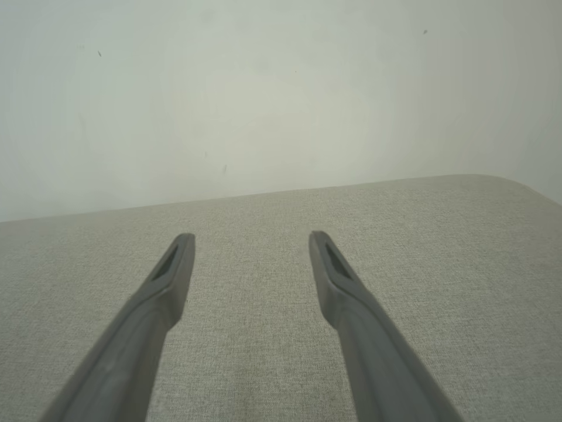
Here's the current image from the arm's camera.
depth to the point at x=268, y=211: 38.3 centimeters.
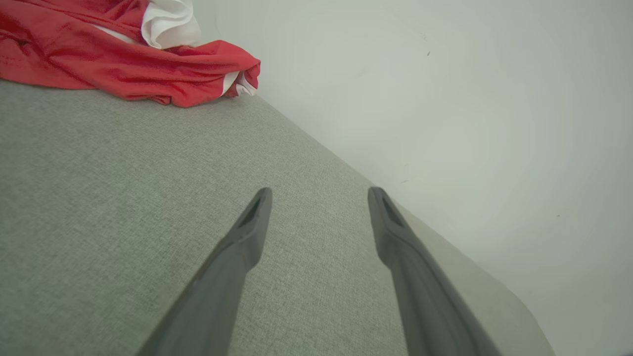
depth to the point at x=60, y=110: 18.1 centimeters.
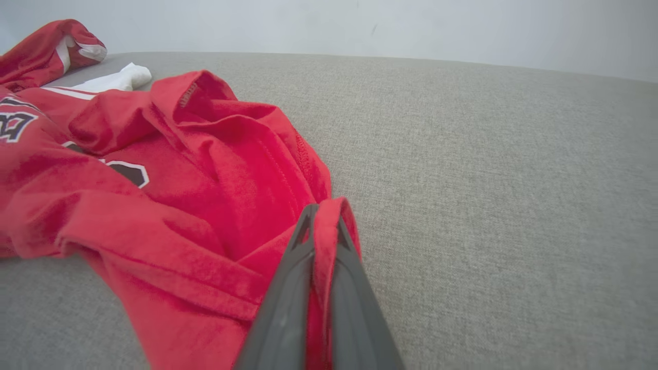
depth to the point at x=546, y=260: 11.9 centimeters.
